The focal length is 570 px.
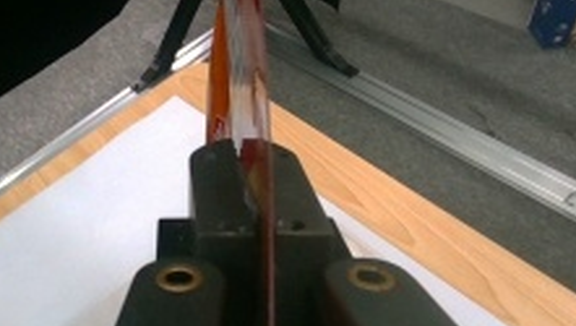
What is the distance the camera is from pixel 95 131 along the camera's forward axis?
1.682 feet

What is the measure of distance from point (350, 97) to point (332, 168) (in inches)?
37.76

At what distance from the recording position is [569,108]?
4.628ft

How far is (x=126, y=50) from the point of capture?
1515 mm

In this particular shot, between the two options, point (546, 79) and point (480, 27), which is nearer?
point (546, 79)

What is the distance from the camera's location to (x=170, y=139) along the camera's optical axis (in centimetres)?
50.2

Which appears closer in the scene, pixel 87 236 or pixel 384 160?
pixel 87 236

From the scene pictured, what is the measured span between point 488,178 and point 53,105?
40.95 inches

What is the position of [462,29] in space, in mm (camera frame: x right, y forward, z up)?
(452, 1594, 354)

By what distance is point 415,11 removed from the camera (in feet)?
5.40

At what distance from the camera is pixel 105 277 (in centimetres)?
41.7

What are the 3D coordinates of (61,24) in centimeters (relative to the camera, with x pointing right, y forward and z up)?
(-52.7, 124.7, 32.3)

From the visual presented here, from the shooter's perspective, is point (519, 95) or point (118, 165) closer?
point (118, 165)

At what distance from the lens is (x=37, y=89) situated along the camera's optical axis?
1.42m

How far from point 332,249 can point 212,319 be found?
0.03 meters

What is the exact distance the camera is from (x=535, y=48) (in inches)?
60.84

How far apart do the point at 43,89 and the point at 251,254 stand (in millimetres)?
1494

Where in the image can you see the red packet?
[238, 37]
